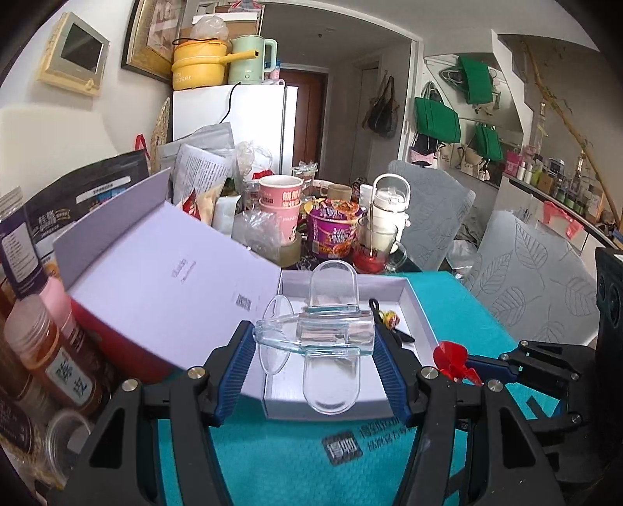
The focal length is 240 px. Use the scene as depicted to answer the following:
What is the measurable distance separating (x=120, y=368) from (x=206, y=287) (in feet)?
0.550

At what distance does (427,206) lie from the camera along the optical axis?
29.96 inches

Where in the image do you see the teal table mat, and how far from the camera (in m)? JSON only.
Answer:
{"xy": [296, 467], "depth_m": 0.183}

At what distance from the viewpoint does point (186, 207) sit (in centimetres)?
36.9

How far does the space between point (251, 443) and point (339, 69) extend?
12.917 feet

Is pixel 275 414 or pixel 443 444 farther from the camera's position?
pixel 275 414

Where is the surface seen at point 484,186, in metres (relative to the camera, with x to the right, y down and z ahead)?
(1.515, -0.667, 1.591)

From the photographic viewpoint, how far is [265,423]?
0.226 meters

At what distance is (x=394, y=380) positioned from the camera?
3.04 inches

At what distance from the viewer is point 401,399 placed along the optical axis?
6.8 cm

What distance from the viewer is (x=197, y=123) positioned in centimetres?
73.0

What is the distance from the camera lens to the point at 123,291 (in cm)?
17.8

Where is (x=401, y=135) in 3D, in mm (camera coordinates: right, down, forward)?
(735, -1026, 1622)

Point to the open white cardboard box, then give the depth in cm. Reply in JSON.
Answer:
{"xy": [412, 313], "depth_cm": 35.6}

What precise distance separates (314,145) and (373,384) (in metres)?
3.899

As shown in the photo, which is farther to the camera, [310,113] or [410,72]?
[310,113]

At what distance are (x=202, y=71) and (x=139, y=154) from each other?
67.7cm

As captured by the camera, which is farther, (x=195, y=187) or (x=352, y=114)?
(x=352, y=114)

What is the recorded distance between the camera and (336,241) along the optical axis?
20.21 inches
